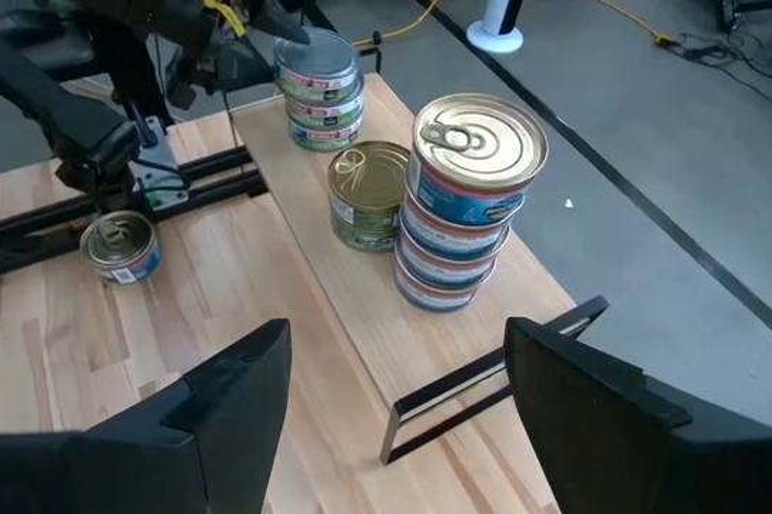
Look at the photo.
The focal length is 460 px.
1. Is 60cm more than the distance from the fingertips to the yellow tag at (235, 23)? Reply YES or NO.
YES
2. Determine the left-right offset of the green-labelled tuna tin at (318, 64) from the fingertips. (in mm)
Something like 55mm to the left.
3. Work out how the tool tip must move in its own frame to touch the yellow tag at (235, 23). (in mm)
Move 121mm to the left, 106mm up and 349mm forward.
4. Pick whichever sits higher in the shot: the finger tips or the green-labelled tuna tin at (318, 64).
In the shot, the green-labelled tuna tin at (318, 64) appears higher than the finger tips.
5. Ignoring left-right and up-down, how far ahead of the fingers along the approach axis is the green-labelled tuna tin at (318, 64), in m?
I'd say 0.396m.
